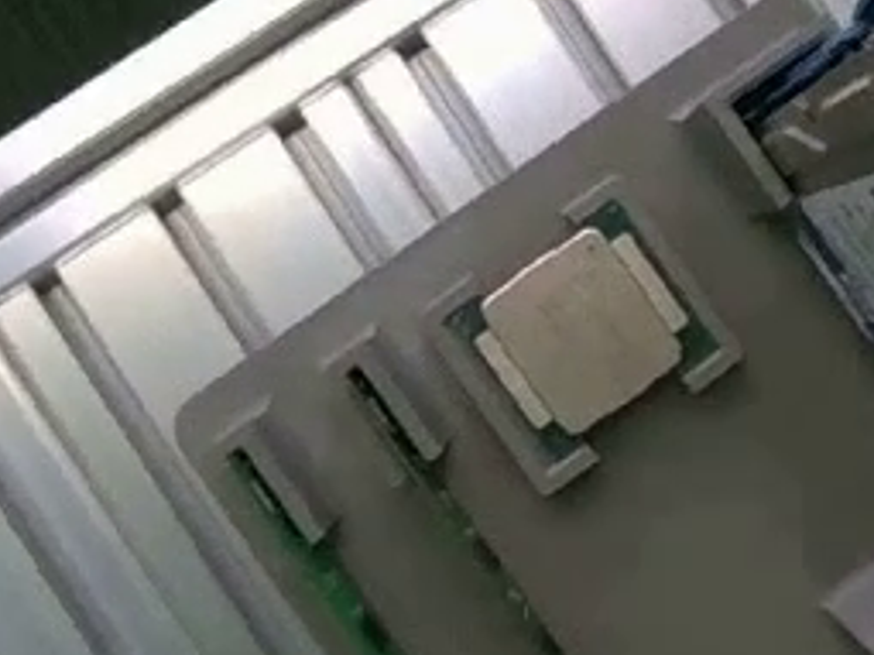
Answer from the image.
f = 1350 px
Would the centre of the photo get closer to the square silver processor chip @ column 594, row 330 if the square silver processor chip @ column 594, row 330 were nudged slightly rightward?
no
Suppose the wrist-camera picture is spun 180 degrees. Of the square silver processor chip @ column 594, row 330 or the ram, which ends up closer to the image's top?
the ram
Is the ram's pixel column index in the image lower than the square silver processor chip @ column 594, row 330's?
yes
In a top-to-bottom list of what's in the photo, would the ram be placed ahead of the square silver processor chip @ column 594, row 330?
no
